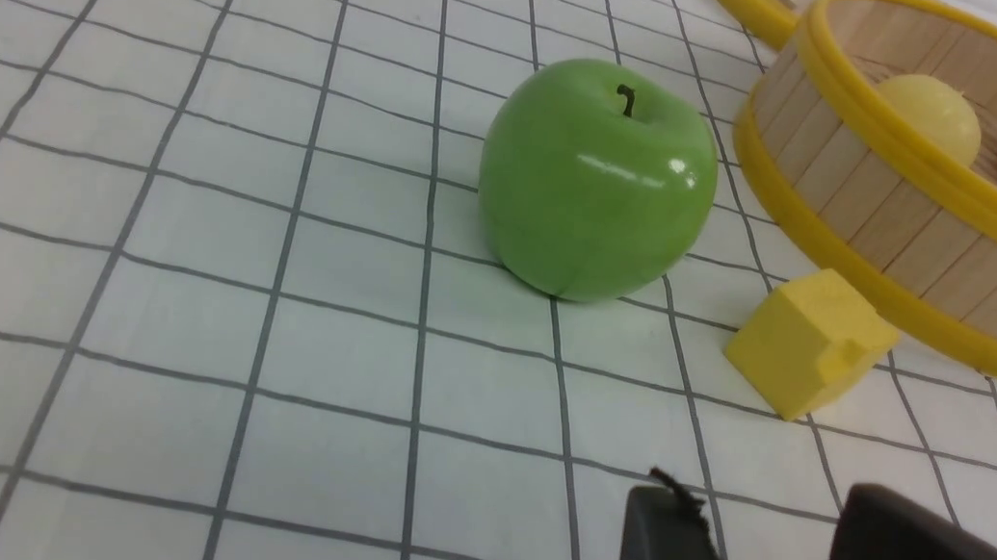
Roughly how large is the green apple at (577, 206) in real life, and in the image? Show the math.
Physical size: about 7.7 cm
Opposite edges: (531, 285), (652, 82)
Size in the image = sqrt((652 - 531)^2 + (285 - 82)^2) = 236 px
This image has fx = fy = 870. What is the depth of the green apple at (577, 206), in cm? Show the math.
Distance from the camera = focal length * physical size / size in the image = 870 * 7.7 / 236 = 28.4 cm
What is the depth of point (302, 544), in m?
0.215
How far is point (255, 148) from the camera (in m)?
0.314
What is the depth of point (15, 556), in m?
0.192
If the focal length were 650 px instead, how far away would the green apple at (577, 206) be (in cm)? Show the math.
Distance from the camera = focal length * physical size / size in the image = 650 * 7.7 / 236 = 21.2 cm
